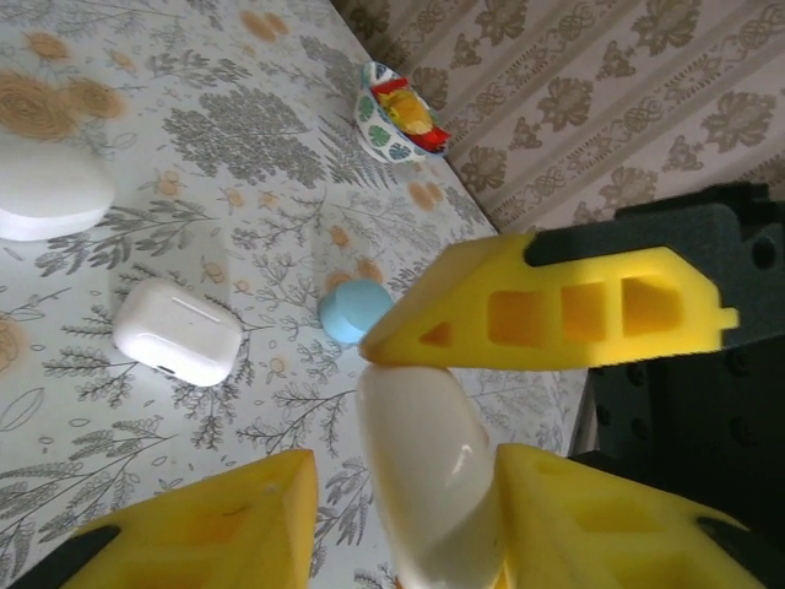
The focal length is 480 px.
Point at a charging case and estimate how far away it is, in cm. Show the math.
Pixel: (167, 330)
Edges: (123, 305), (233, 360)
Size in pixels = sqrt((233 - 123)^2 + (360 - 305)^2) = 123 px
Real size: about 5.7 cm
Distance from the camera = focal length * real size / size in pixels = 480 * 5.7 / 123 = 22.2 cm
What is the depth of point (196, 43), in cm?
39.0
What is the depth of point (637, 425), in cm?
13.5
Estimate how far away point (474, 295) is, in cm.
8.8
